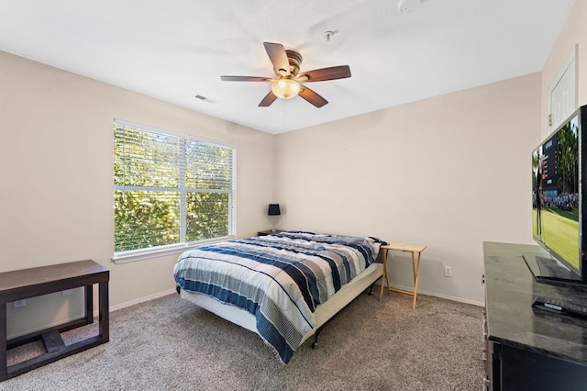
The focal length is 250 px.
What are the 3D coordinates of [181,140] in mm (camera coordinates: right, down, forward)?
(-1647, -800, 3623)

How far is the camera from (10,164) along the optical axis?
228 cm

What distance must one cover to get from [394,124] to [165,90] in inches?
121

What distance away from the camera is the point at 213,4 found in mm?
1701

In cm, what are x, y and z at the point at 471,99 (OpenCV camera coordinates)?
(215, -115, 298)

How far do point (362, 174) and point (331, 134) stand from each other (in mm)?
918

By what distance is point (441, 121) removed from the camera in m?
3.18

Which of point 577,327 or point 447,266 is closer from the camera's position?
point 577,327

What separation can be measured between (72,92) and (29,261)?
1755mm

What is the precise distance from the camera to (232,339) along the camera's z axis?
2285 mm

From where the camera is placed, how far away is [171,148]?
3.49 metres

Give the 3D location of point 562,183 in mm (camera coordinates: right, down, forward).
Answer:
(1260, -58, 1156)

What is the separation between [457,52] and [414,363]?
270 cm

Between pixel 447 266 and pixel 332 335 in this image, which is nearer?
pixel 332 335

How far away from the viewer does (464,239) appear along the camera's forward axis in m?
3.01

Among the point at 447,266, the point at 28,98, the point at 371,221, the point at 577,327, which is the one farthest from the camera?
the point at 371,221

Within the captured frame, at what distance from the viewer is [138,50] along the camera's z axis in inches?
87.4

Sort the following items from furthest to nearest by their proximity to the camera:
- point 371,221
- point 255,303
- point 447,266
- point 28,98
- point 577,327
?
point 371,221 > point 447,266 > point 28,98 > point 255,303 > point 577,327

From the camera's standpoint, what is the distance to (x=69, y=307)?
2.57m

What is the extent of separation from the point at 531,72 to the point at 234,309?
388 centimetres

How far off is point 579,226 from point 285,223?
416cm

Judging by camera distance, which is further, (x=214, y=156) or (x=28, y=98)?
(x=214, y=156)

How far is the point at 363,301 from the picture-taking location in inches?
122
